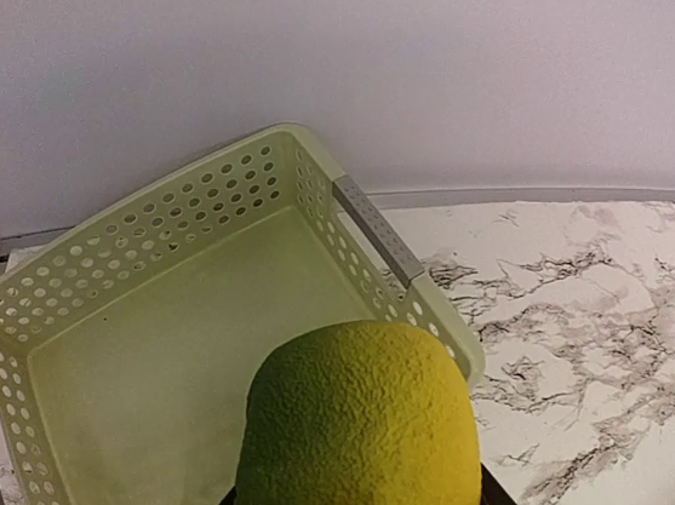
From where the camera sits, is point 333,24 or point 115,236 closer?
point 333,24

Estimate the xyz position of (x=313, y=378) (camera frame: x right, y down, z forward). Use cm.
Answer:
(-0.5, 2.3, 7.3)

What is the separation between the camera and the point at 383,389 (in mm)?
68

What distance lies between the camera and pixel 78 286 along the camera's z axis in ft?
0.859

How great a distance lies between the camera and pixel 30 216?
32.6 cm

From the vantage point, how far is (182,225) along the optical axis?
0.285m

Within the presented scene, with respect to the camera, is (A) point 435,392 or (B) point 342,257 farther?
(B) point 342,257

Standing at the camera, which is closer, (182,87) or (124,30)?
(124,30)

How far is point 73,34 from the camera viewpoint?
0.198 m

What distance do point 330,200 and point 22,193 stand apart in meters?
0.290

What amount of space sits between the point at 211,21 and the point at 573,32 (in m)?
0.241

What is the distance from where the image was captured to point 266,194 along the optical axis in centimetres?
31.1

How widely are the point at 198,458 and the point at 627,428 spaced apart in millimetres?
318

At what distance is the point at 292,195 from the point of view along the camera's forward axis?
0.325 meters

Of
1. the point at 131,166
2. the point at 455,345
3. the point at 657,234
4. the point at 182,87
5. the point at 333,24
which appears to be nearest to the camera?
the point at 455,345

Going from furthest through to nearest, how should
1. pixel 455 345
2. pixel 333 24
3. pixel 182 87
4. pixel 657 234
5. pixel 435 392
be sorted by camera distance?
pixel 657 234, pixel 182 87, pixel 333 24, pixel 455 345, pixel 435 392

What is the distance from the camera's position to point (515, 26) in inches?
8.90

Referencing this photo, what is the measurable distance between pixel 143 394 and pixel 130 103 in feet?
0.673

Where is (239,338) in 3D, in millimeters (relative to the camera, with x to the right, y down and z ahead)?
(-70, 61, 281)

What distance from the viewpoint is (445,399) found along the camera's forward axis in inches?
2.77

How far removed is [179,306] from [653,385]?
0.389 meters

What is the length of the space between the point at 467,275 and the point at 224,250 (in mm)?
192

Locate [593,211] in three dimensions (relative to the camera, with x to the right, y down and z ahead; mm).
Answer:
(249, -43, 345)
